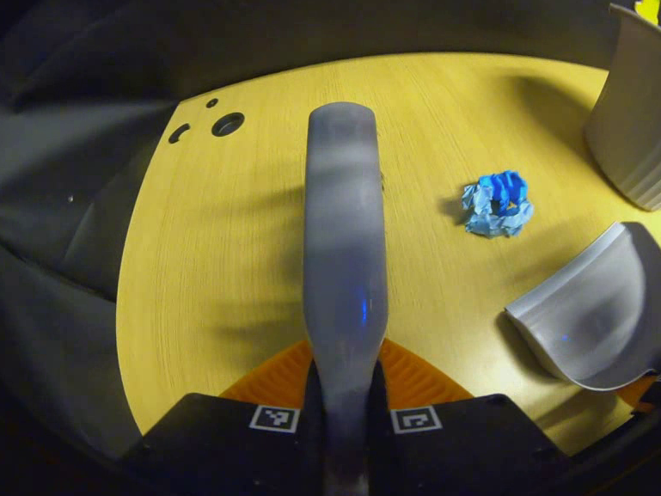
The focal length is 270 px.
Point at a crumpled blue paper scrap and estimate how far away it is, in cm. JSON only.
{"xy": [497, 205], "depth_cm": 22.3}
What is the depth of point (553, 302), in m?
0.182
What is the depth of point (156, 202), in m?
0.295
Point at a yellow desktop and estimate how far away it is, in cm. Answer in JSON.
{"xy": [211, 261], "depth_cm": 24.5}
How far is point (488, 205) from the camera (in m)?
0.219
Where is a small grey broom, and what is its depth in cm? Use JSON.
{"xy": [342, 227], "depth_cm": 11.1}
